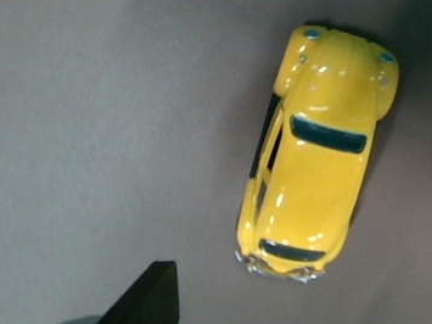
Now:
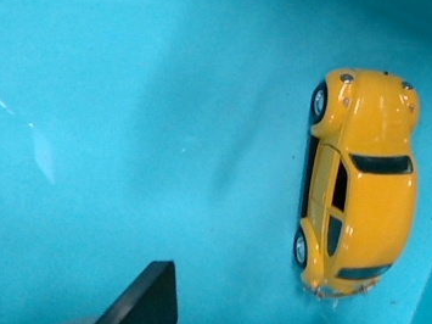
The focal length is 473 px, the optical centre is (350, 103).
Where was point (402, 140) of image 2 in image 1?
moved
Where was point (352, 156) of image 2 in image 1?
moved
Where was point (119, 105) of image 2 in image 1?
out of view
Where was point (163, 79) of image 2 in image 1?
out of view
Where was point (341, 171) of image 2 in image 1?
moved
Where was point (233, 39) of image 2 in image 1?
out of view
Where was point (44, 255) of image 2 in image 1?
out of view
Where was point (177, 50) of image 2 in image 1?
out of view
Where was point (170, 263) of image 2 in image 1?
on the gripper
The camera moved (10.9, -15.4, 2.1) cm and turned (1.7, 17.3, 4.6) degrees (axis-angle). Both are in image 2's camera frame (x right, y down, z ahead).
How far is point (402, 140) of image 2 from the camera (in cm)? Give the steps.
Match in image 1: it moved, so can't triangulate
Depth: about 21.1 cm
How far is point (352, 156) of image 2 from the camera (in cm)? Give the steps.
Match in image 1: it moved, so can't triangulate
Depth: about 20.0 cm
